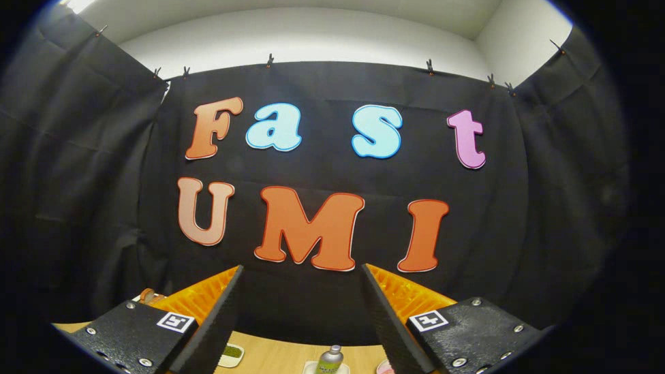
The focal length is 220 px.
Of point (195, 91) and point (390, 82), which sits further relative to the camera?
point (195, 91)

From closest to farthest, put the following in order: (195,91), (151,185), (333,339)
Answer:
1. (333,339)
2. (151,185)
3. (195,91)

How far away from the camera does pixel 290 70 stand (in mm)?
835

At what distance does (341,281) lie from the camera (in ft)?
2.297

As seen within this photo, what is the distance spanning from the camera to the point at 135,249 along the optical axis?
0.699m

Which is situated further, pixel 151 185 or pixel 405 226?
pixel 151 185

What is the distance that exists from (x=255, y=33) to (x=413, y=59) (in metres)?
1.255

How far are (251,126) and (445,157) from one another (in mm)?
734

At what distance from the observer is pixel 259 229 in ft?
2.407

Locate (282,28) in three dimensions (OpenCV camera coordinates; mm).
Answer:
(-350, -1448, 1310)

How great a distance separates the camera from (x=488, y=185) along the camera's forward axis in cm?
69.3

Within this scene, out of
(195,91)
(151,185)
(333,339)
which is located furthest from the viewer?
(195,91)

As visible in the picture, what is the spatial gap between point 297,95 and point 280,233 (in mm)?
601

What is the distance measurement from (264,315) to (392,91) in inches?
43.72

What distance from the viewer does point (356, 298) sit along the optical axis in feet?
2.266

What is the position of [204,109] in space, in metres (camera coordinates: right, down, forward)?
(-0.570, -0.403, 0.833)

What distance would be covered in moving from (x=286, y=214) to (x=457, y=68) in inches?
65.26

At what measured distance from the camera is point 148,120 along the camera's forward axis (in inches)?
31.52

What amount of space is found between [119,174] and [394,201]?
1157 mm

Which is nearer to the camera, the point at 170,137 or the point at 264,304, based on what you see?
the point at 264,304

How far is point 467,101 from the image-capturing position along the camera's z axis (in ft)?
2.450

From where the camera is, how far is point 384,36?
129.6 cm

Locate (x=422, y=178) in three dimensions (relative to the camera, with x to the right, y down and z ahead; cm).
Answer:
(30.7, -2.8, 71.6)
